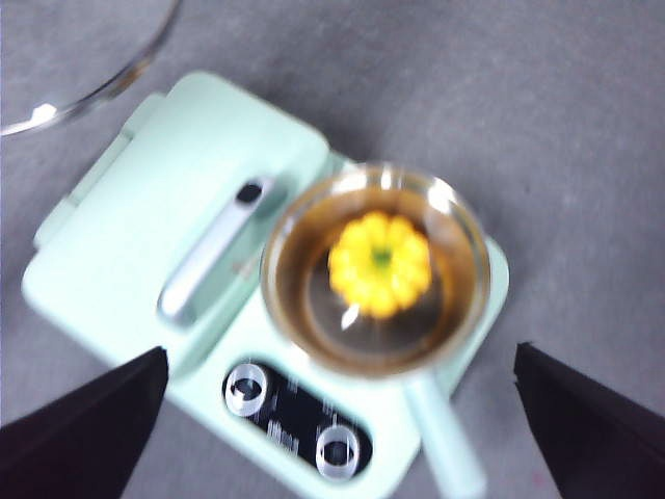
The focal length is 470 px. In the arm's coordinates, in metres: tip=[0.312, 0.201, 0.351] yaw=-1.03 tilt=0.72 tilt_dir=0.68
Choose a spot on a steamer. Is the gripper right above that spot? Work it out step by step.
Steamer: at (457, 222)
Going straight down, the gripper lands at: (380, 398)
Offset right in the image ≈ 0.057 m
Offset up in the image ≈ 0.108 m
Image right, in the arm's axes = (cos(yaw), sin(yaw)) = (cos(-1.03), sin(-1.03)) = (0.515, -0.857)
Image up, in the arm's axes = (-sin(yaw), cos(yaw)) = (0.857, 0.515)
Move = offset right · image right + offset up · image up = 0.057 · (0.515, -0.857) + 0.108 · (0.857, 0.515) = (0.122, 0.007) m
New position = tip + move = (0.312, 0.201) + (0.122, 0.007) = (0.434, 0.208) m
Distance to move = √(0.122² + 0.007²) = 0.122 m
Lined up (within 0.02 m)? 0.122 ≥ 0.02, so no
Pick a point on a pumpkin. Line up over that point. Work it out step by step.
Pumpkin: at (379, 263)
Going straight down, the gripper lands at: (380, 398)
Offset right in the image ≈ 0.004 m
Offset up in the image ≈ 0.093 m
Image right, in the arm's axes = (cos(yaw), sin(yaw)) = (cos(-1.03), sin(-1.03)) = (0.515, -0.857)
Image up, in the arm's axes = (-sin(yaw), cos(yaw)) = (0.857, 0.515)
Move = offset right · image right + offset up · image up = 0.004 · (0.515, -0.857) + 0.093 · (0.857, 0.515) = (0.082, 0.044) m
New position = tip + move = (0.312, 0.201) + (0.082, 0.044) = (0.394, 0.245) m
Distance to move = √(0.082² + 0.044²) = 0.093 m
Lined up already (within 0.02 m)? 0.093 ≥ 0.02, so no
